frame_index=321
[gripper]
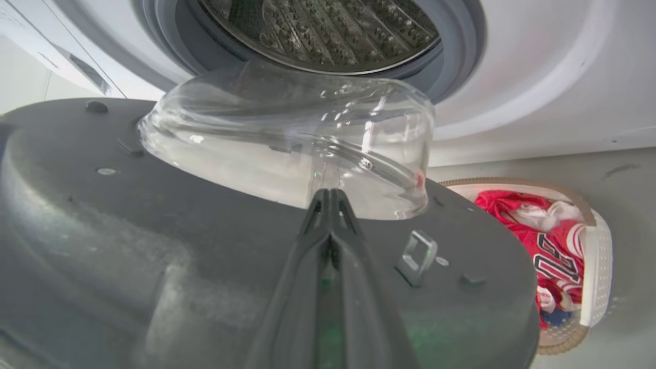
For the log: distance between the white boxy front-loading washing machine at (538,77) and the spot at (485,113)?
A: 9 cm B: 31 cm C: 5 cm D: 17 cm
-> A
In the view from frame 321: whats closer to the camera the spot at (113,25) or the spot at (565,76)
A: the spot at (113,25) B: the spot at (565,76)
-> B
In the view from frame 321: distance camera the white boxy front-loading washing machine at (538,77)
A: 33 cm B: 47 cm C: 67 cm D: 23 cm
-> D
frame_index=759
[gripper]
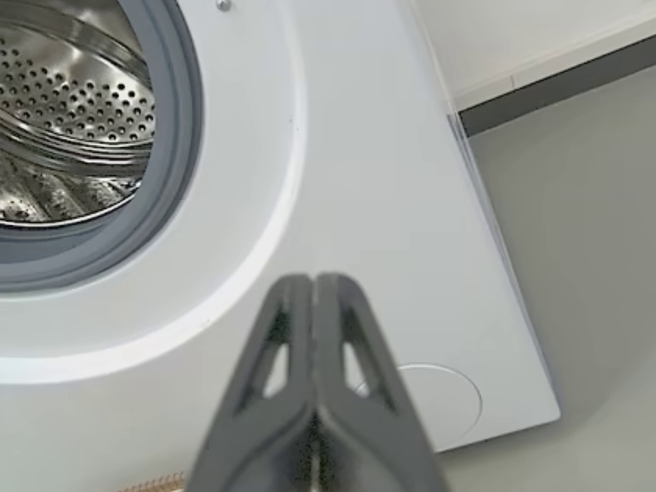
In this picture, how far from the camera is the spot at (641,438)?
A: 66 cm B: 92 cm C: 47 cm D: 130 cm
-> A
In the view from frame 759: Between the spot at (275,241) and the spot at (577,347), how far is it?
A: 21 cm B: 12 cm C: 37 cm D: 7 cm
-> C
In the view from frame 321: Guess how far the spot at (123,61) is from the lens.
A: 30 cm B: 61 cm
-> A
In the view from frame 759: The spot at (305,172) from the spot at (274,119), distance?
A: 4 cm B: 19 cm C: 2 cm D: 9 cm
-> A
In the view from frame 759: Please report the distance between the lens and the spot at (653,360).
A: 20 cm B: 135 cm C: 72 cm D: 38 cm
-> C
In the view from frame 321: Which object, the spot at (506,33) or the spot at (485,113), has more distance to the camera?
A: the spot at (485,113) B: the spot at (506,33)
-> A
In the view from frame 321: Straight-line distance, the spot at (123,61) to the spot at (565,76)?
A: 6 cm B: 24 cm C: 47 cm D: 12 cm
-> C
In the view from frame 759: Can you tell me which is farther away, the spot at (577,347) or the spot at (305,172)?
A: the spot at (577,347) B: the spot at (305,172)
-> A
